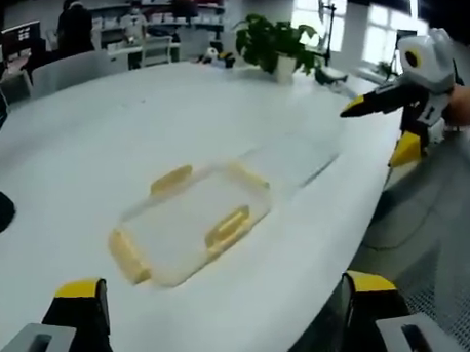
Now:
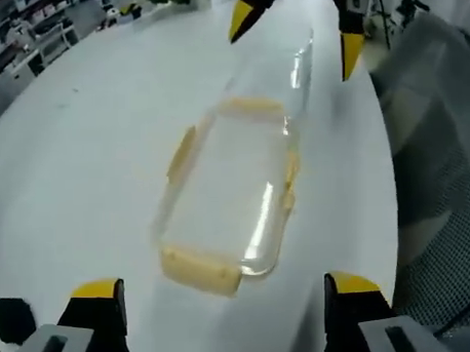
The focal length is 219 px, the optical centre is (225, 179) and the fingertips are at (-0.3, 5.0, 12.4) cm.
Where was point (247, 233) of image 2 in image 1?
[174, 253]
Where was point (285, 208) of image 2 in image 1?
[211, 252]
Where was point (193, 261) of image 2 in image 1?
[127, 244]
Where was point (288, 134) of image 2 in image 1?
[260, 207]
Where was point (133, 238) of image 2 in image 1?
[107, 213]
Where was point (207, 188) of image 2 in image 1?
[173, 211]
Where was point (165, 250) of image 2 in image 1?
[117, 229]
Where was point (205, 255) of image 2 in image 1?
[135, 246]
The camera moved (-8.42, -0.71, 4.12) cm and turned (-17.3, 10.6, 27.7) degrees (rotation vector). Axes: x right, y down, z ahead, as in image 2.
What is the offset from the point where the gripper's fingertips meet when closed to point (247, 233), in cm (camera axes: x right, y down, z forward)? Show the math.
Same point in image 1: (174, 253)
Lens distortion: small
With the camera's turn undone = (174, 253) rotated by (17.3, -10.6, -27.7) degrees = (160, 212)
Disparity in x = 160 - 247 = -87 px
Pixels from centre = 160 - 225 = -65 px
Depth = (focal length * move right - pixels from centre * move ahead) / disparity = (219 * (-8.42) - (-65) * 4.12) / (-87) = (-1843.98 - (-267.8)) / (-87) = -1576.18 / (-87) = 18.1 cm
Right of the camera ~ 1.9 cm
Down from the camera ~ 4.6 cm
Offset = (right, down, depth) - fingertips = (1.9, 4.6, 18.1) - (-0.3, 5.0, 12.4) = (2.2, -0.4, 5.7) cm
Is that point where the fingertips would close? no
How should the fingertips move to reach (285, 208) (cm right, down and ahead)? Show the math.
Same point in image 1: (211, 252)
Lens distortion: small
With the camera's turn undone = (211, 252) rotated by (17.3, -10.6, -27.7) degrees = (192, 194)
Disparity in x = 192 - 285 = -93 px
Pixels from centre = 192 - 225 = -33 px
Depth = (focal length * move right - pixels from centre * move ahead) / disparity = (219 * (-8.42) - (-33) * 4.12) / (-93) = (-1843.98 - (-135.96)) / (-93) = -1708.02 / (-93) = 18.4 cm
Right of the camera ~ 5.2 cm
Down from the camera ~ 2.6 cm
Offset = (right, down, depth) - fingertips = (5.2, 2.6, 18.4) - (-0.3, 5.0, 12.4) = (5.5, -2.4, 6.0) cm
Is that point where the fingertips would close? no
